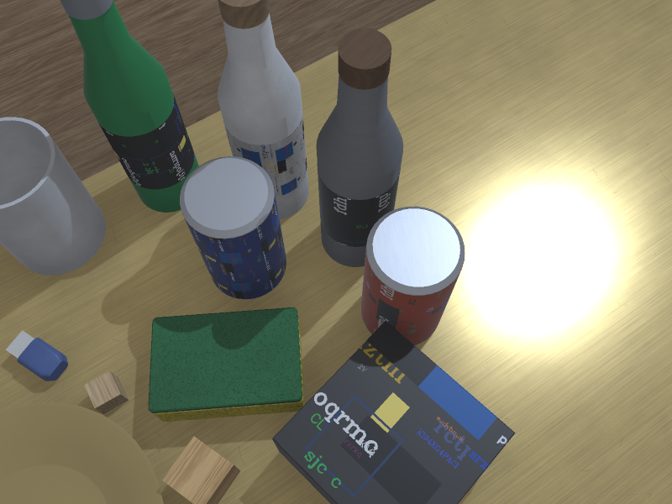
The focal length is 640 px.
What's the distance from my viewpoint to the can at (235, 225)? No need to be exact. 0.43 meters
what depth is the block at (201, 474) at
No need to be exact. 0.45 meters
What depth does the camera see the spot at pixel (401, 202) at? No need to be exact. 0.58 meters
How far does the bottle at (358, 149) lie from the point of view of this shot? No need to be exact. 0.41 meters
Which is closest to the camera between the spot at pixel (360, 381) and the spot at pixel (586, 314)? the spot at pixel (360, 381)
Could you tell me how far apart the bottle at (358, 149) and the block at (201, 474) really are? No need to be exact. 0.25 meters
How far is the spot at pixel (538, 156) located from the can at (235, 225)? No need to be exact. 0.32 meters
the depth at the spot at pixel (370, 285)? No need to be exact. 0.45 meters
